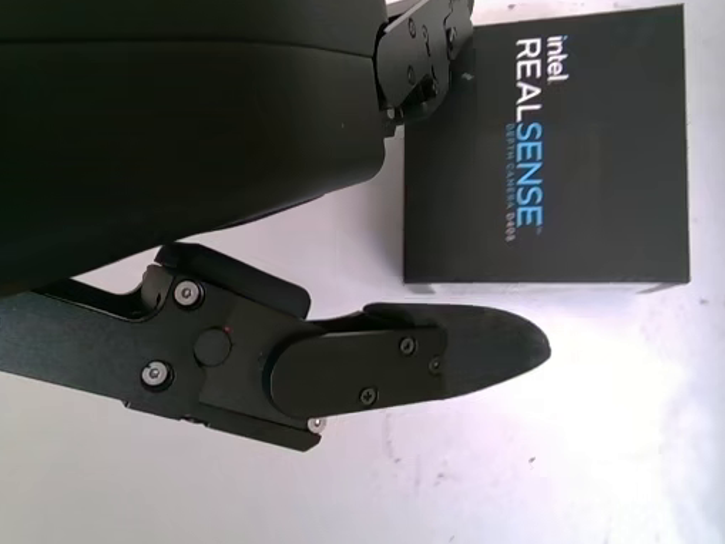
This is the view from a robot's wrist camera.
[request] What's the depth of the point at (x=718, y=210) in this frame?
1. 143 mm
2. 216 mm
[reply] 2
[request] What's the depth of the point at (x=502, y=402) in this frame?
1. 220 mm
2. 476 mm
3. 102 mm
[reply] 1
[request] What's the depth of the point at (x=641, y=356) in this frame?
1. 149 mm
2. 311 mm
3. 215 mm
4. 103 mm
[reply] 3
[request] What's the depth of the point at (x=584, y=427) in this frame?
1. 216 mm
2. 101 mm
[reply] 1
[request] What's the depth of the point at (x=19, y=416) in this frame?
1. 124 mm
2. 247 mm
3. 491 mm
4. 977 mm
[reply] 2
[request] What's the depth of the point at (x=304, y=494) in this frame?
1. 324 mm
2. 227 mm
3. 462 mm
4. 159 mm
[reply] 2
